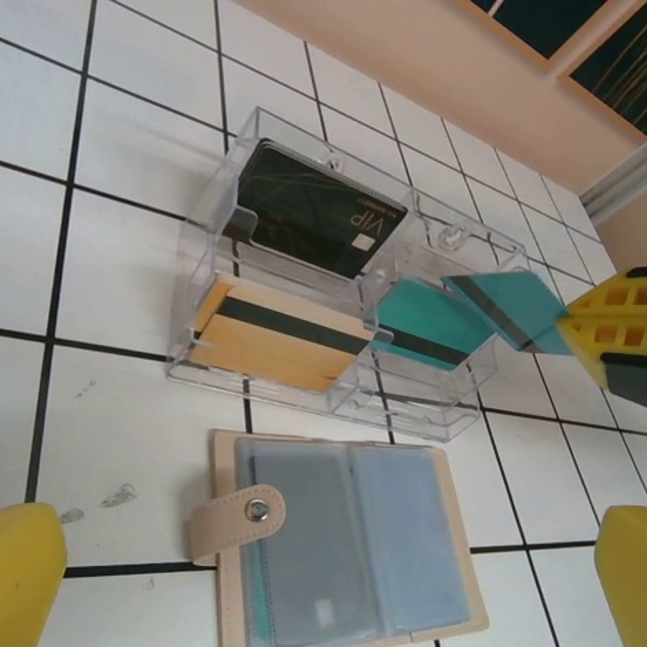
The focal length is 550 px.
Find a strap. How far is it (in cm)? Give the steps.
Pixel: (245, 515)
Endpoints: (191, 543), (281, 495)
Size in the image = √((281 - 191)² + (543 - 495)²) = 102 px
Actual size ≈ 4.3 cm
Depth = focal length × actual size / size in the image = 550 × 4.3 / 102 = 23.2 cm
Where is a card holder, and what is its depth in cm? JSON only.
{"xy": [355, 563], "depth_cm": 27.1}
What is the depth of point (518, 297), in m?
0.266
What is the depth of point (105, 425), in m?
0.241
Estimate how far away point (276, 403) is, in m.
0.302
